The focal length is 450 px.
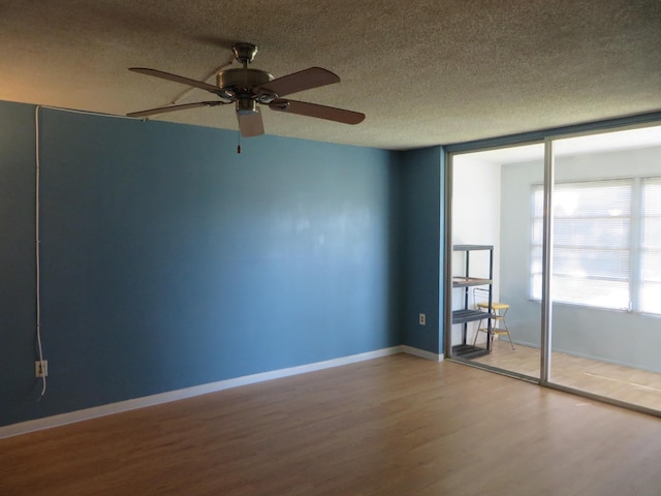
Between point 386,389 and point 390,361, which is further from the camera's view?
point 390,361

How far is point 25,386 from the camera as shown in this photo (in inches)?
122

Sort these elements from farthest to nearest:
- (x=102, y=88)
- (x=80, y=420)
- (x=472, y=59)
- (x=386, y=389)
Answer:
1. (x=386, y=389)
2. (x=80, y=420)
3. (x=102, y=88)
4. (x=472, y=59)

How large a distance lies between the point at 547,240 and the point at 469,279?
1371 mm

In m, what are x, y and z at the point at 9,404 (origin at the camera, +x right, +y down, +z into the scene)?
(-2.20, 1.07, 3.06)

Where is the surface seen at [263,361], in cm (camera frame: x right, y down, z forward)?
(-63, 107, 421)

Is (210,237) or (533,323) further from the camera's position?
(533,323)

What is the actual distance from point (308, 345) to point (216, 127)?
2.26 meters

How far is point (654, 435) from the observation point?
10.3 feet

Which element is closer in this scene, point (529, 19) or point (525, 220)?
point (529, 19)

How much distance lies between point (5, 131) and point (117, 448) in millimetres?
2249

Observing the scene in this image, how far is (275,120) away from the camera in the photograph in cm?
360

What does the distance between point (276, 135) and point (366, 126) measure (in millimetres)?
906

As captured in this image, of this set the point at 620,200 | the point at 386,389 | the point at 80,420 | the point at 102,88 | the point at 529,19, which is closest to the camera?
the point at 529,19

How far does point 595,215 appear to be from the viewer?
5082 mm

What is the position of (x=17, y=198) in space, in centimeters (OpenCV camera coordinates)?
(-215, -34, 307)

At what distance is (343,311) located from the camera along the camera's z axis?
4.77m

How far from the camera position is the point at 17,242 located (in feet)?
10.1

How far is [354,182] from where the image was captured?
484cm

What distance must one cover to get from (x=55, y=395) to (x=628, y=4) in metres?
3.99

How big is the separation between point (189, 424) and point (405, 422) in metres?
1.60

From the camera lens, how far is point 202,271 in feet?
12.6

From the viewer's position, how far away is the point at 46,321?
3.18 meters
